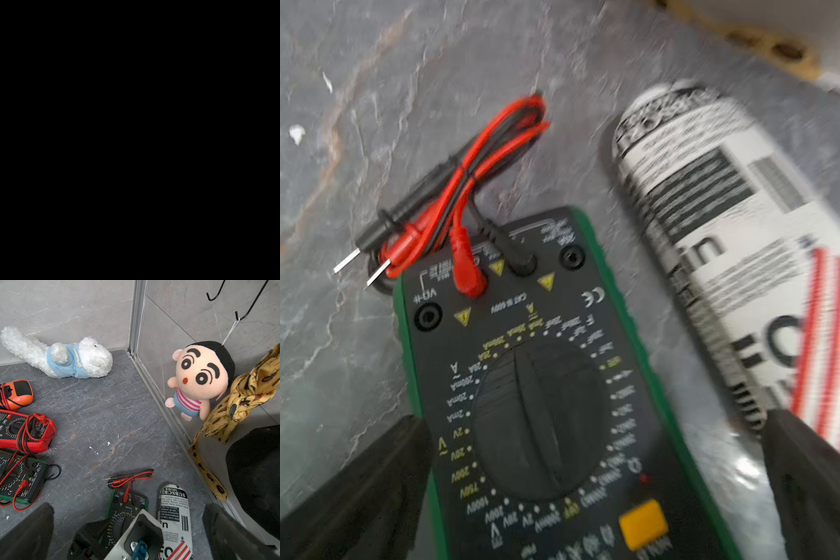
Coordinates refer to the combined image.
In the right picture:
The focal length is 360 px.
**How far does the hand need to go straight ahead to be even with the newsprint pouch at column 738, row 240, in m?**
0.045 m

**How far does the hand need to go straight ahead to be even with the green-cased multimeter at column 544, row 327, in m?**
0.034 m

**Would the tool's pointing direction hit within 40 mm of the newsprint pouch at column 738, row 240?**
No

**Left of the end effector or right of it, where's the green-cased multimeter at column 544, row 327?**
Left

